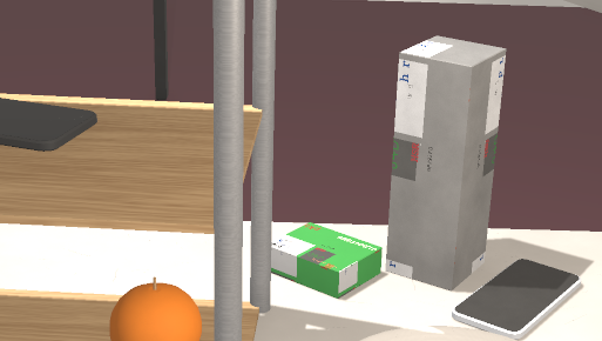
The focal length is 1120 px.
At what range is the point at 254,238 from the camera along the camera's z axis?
0.976 metres

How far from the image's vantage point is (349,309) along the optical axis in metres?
1.011

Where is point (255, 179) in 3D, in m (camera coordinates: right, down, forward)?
(-0.039, 0.008, 0.955)

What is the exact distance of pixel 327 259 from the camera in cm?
104.1

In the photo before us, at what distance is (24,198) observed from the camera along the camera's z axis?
74.6 centimetres

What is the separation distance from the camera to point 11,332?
947 mm

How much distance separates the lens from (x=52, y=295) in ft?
3.308

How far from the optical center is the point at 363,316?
3.279 feet

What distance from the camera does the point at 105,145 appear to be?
33.16 inches
